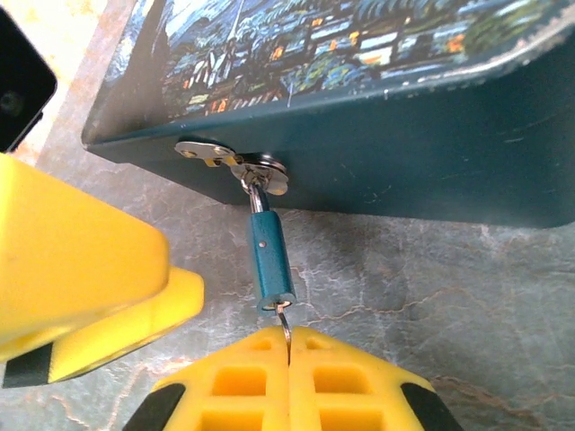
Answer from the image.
the hasp at (232, 160) or pixel (141, 353) nearer to camera
hasp at (232, 160)
How far off is the hasp at (232, 160) from pixel (438, 189)? Give it in mm. Leave out the unit.
56
Say the depth of the padlock at (271, 260). Give it in mm. Leave out the unit.
92
